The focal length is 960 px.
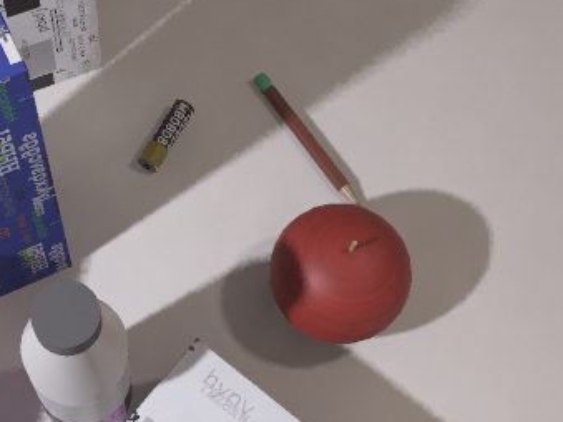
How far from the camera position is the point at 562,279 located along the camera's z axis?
2.016 ft

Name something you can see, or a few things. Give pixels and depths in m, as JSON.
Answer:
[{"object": "bottle", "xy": [78, 361], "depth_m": 0.417}, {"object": "battery", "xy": [166, 135], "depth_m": 0.606}]

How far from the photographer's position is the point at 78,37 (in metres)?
0.592

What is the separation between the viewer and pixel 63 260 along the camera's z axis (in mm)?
562

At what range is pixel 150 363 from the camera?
561 mm

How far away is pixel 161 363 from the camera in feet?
1.844

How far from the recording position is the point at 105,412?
48.3cm
